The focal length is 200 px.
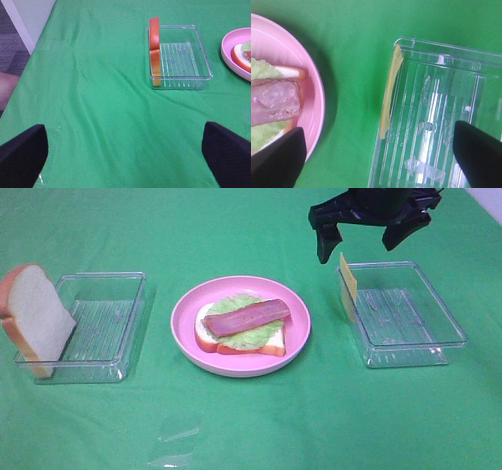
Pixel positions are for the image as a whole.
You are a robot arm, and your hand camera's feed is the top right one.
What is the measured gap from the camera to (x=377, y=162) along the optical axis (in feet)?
0.842

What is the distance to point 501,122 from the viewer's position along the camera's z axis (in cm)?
25.9

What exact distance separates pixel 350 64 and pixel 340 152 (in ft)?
0.379

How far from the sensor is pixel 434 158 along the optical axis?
0.257 metres

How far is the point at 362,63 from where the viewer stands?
0.254m

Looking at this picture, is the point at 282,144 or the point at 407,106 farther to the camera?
the point at 407,106

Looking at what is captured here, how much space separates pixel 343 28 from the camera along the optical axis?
25.2 cm

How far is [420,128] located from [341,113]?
0.342 ft

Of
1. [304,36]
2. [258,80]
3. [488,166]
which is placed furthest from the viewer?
[304,36]

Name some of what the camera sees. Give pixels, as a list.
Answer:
- cheese [390,91]

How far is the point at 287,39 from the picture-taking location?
22.8 centimetres

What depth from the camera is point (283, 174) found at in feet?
0.308

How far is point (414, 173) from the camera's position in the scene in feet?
0.842

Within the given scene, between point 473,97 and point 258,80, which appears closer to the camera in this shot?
point 258,80

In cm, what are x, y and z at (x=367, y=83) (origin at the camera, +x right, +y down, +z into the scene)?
(-1.2, -0.4, 25.4)

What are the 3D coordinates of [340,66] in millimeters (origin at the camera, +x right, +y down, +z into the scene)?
(-47, -26, 253)

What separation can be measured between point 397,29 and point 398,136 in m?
0.138

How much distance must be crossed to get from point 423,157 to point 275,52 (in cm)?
22.9
